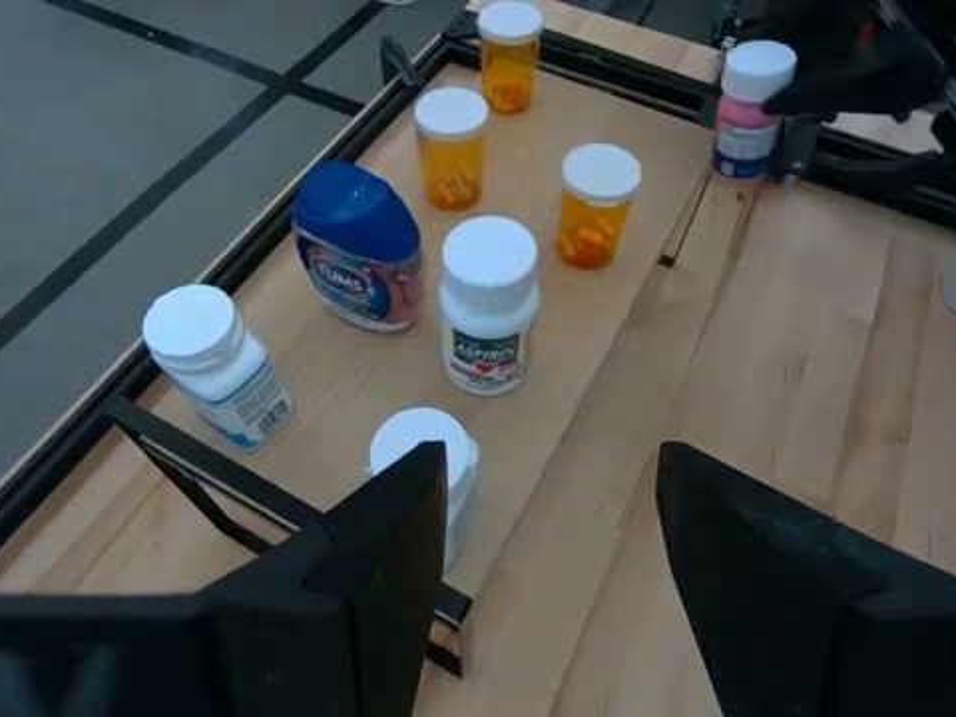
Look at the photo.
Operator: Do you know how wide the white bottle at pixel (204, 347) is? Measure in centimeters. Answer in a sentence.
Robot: In reality, the white bottle at pixel (204, 347) is 4 centimeters wide.
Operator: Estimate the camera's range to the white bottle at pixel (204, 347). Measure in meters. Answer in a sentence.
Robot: The white bottle at pixel (204, 347) has a depth from the camera of 0.27 meters.
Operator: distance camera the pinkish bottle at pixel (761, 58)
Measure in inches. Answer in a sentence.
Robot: The pinkish bottle at pixel (761, 58) sits 14 inches from the camera.
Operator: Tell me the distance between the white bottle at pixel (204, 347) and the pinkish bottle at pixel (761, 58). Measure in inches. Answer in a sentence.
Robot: Measured in 3D, the distance from the white bottle at pixel (204, 347) to the pinkish bottle at pixel (761, 58) is 13 inches.
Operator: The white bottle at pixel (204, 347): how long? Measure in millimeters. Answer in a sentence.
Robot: End to end, the white bottle at pixel (204, 347) spans about 87 millimeters.
